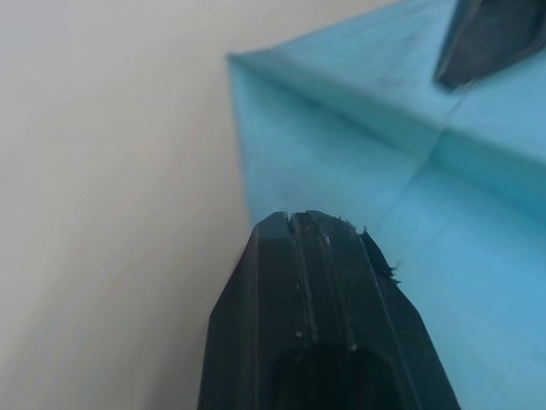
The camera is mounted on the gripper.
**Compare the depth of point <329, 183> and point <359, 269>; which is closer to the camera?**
Point <359, 269>

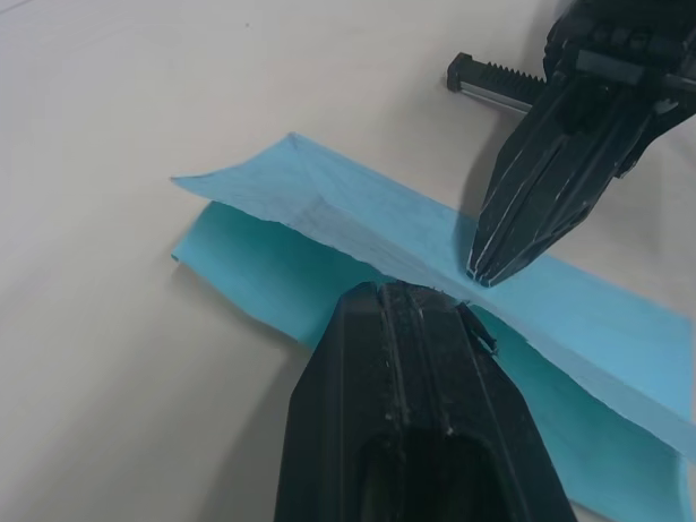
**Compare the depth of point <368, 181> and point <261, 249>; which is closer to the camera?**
Point <261, 249>

